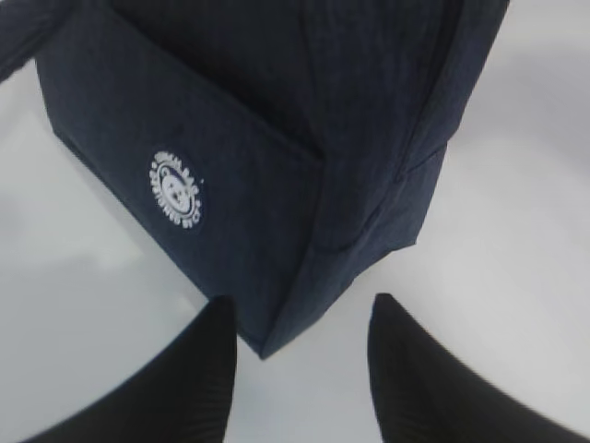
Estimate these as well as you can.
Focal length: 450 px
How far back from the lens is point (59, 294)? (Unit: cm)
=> Roughly 22.9 centimeters.
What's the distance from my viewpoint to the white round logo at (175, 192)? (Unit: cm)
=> Roughly 17.7 centimeters.
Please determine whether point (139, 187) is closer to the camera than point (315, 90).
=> No.
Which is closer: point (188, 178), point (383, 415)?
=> Point (383, 415).
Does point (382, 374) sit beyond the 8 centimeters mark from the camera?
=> Yes.
